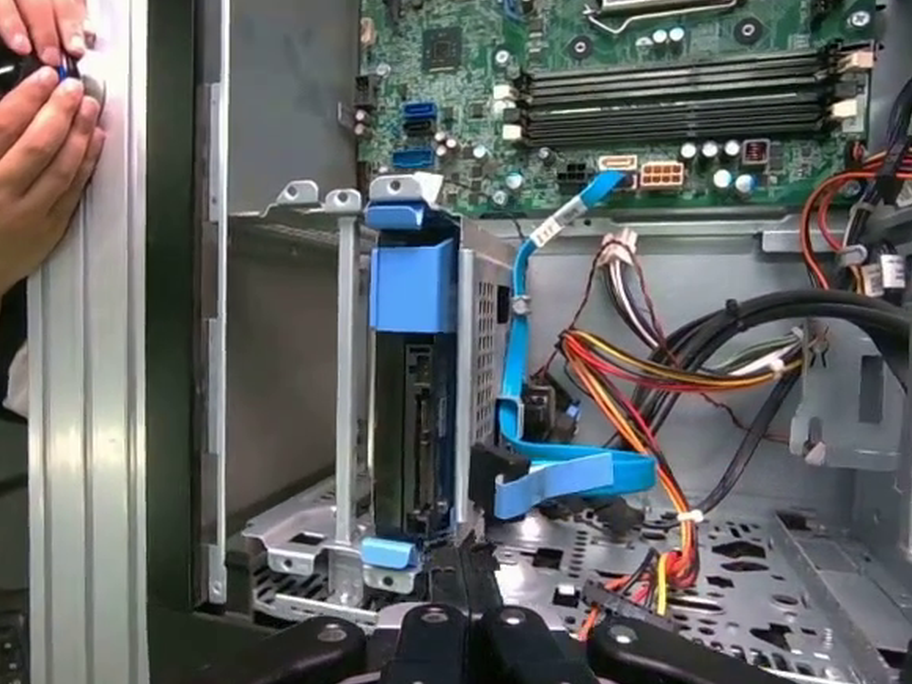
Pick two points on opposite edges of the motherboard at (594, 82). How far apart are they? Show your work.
Physical size ~ 23.9 cm
Endpoints: (357, 82), (868, 82)
Size in pixels = 868 - 357 = 511 px
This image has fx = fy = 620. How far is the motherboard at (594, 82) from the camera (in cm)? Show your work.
Depth = focal length * physical size / size in pixels = 620 * 23.9 / 511 = 29.0 cm
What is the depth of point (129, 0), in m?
0.42
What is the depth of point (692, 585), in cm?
22.4
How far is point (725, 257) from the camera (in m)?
0.30
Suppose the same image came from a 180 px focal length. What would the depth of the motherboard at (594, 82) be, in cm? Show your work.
Depth = focal length * physical size / size in pixels = 180 * 23.9 / 511 = 8.4 cm
